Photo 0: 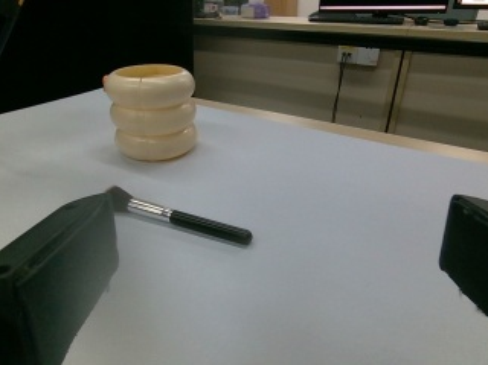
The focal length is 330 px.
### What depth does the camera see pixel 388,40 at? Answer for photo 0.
~102.0 centimeters

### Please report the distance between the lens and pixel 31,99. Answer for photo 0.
~88.6 centimeters

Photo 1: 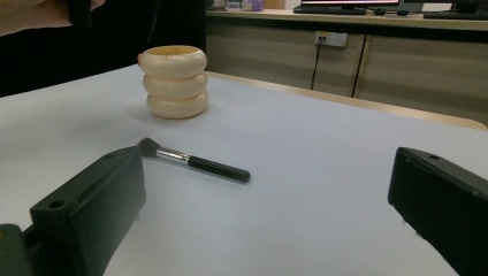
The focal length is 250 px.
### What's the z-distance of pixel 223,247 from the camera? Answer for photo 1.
~19.9 centimeters

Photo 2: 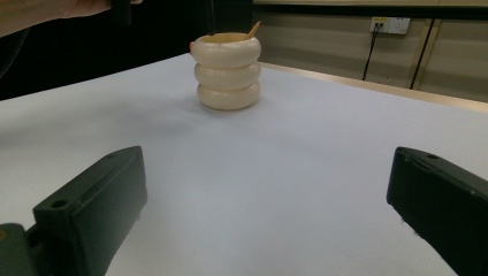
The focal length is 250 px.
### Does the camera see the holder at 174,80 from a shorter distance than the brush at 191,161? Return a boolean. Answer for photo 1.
False

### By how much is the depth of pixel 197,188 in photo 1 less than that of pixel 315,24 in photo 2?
123.0 centimeters

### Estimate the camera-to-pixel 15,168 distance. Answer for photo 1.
~28.9 centimeters

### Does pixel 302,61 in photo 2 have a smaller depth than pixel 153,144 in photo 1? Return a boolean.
False

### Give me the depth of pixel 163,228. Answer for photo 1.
~21.7 centimeters

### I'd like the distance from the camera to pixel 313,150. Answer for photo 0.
~43.1 centimeters

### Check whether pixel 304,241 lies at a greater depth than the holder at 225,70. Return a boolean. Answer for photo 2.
False

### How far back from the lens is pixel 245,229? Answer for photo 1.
~21.4 centimeters

